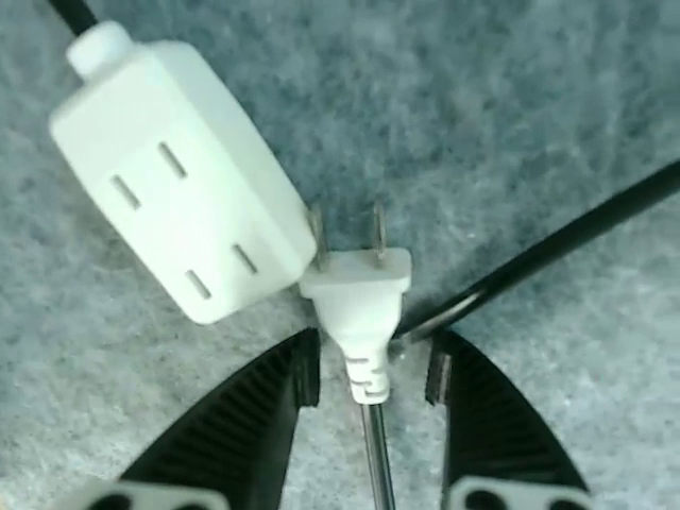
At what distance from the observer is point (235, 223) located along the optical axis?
3.27 inches

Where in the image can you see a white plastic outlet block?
(181,175)

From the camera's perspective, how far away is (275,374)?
10.2cm

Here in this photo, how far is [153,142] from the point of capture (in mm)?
79

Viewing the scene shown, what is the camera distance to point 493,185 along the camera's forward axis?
0.307 ft

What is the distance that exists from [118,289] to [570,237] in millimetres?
103

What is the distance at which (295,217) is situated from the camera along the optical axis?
9.1 centimetres

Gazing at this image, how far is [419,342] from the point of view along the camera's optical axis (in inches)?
4.44

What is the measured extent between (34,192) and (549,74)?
11.0cm

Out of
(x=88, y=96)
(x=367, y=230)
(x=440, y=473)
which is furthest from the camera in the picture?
(x=440, y=473)

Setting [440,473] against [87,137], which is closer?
[87,137]

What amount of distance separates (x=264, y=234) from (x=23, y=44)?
6.2 centimetres

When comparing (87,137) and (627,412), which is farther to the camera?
(627,412)

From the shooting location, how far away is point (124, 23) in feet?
0.291

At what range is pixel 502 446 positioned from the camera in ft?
0.276

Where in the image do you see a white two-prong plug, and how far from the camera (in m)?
(359, 289), 0.098 m

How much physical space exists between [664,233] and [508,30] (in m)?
0.050

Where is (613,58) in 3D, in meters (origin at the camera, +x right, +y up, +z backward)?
(0.044, 0.033, -0.081)

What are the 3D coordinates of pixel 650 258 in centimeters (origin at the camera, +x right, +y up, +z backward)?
(6.0, -0.1, -9.7)

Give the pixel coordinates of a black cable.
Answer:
(553,250)
